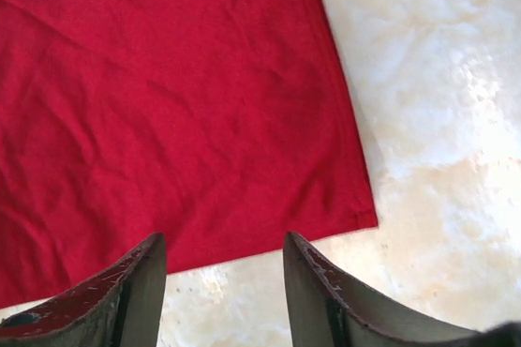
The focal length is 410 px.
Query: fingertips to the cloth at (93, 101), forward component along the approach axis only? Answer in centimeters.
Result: 12.8 centimeters
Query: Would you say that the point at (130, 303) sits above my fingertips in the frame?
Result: No
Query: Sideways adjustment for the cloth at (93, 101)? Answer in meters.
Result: Left by 0.087 meters
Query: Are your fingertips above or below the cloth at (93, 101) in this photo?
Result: Below
